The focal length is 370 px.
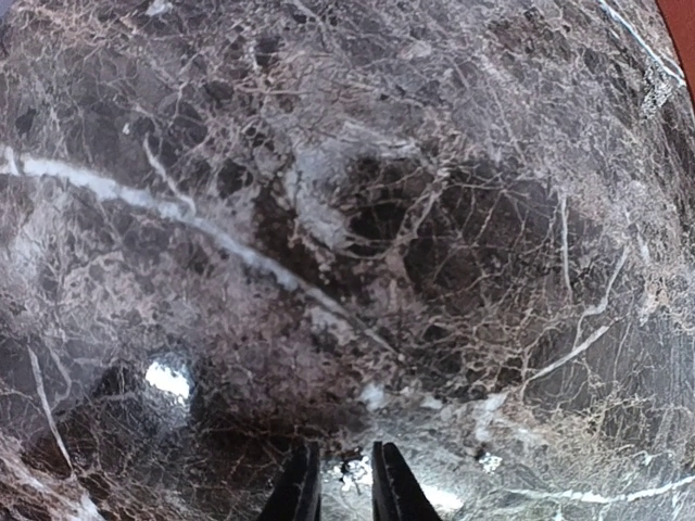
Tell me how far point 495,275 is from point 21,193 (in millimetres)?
152

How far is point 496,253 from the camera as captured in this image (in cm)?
11.1

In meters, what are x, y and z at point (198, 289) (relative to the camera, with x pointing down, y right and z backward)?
(0.007, -0.038, -0.096)

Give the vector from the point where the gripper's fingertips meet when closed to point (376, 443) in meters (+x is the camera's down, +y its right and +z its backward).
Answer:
(-0.001, 0.009, -0.008)

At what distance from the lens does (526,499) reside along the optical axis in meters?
0.120

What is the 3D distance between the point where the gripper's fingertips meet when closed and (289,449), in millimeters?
20

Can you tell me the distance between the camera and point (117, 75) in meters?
0.088

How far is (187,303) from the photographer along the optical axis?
0.095 meters

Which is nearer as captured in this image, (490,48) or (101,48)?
(101,48)

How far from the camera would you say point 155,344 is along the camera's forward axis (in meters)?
0.094

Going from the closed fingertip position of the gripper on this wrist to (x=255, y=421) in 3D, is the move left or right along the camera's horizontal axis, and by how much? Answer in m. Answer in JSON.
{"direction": "left", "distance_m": 0.026}

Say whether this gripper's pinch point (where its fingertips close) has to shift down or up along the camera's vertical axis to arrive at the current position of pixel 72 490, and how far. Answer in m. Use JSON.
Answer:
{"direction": "down", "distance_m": 0.025}

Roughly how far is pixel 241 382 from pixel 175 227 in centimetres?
4.7

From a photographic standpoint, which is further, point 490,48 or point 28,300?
point 490,48

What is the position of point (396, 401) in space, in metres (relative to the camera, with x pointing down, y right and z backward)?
(0.042, 0.018, -0.107)

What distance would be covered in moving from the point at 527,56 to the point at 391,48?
0.055m

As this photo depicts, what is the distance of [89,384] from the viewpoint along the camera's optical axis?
3.56 inches

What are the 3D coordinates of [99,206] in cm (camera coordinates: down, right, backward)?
(-1.5, -6.7, -9.0)

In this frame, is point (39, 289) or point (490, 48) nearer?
point (39, 289)

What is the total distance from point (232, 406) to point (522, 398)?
97mm

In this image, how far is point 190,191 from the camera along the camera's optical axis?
94 mm

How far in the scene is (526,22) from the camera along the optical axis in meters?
0.111

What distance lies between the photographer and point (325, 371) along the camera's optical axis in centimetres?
10.3

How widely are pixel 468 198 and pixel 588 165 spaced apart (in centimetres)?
5.9
